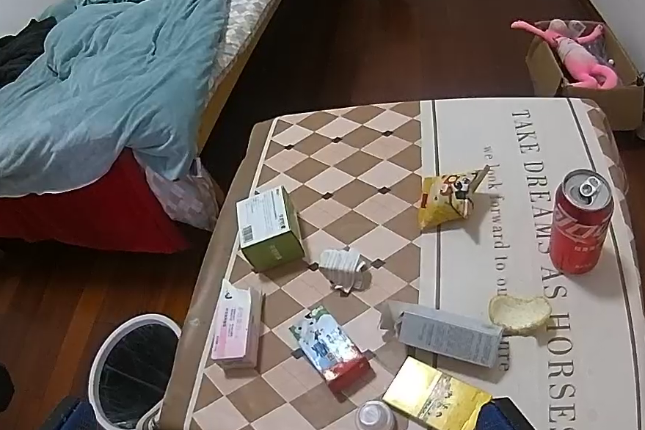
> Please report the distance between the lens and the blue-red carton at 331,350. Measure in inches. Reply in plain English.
The blue-red carton at 331,350 is at a depth of 18.4 in.
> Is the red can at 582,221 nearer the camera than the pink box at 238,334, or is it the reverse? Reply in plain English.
For the red can at 582,221 versus the pink box at 238,334, closer to the camera is the red can.
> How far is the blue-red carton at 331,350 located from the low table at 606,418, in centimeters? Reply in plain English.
Taking depth into account, the blue-red carton at 331,350 and the low table at 606,418 are 29.8 cm apart.
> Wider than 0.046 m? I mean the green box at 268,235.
Yes.
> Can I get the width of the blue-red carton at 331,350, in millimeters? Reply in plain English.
A grasp on the blue-red carton at 331,350 requires a jaw opening of about 48 mm.
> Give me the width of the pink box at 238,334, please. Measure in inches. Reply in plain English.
In reality, the pink box at 238,334 is 2.2 in wide.
